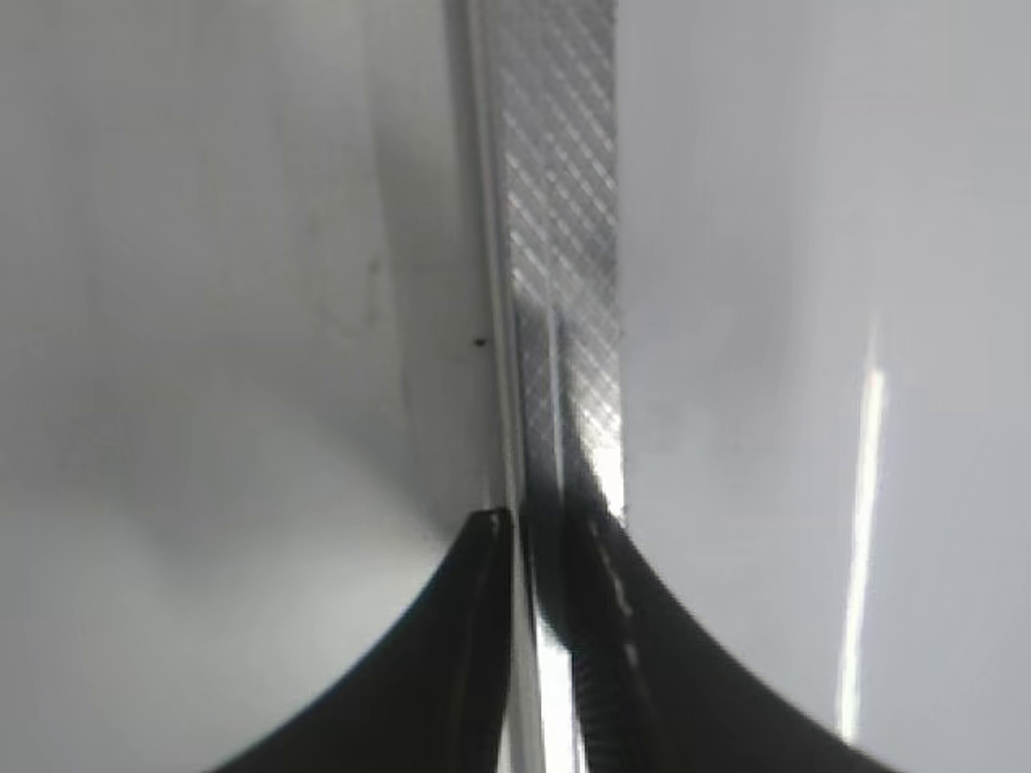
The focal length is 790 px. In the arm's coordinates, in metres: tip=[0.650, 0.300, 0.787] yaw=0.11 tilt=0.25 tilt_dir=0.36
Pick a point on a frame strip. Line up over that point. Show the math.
Frame strip: pixel (558, 192)
Going straight down, the gripper lands at: (533, 594)
Offset right in the picture ≈ 0.002 m
Offset up in the picture ≈ 0.060 m
Picture right, in the arm's axes = (cos(yaw), sin(yaw)) = (cos(0.11), sin(0.11)) = (0.994, 0.110)
Picture up, in the arm's axes = (-sin(yaw), cos(yaw)) = (-0.110, 0.994)
Move = offset right × picture right + offset up × picture up = 0.002 × (0.994, 0.110) + 0.060 × (-0.110, 0.994) = (-0.005, 0.060) m
New position = tip + move = (0.650, 0.300) + (-0.005, 0.060) = (0.645, 0.360) m
Distance to move = √((-0.005)² + 0.060²) = 0.060 m
Lined up before moving (within 0.02 m)? 0.060 ≥ 0.02, so no
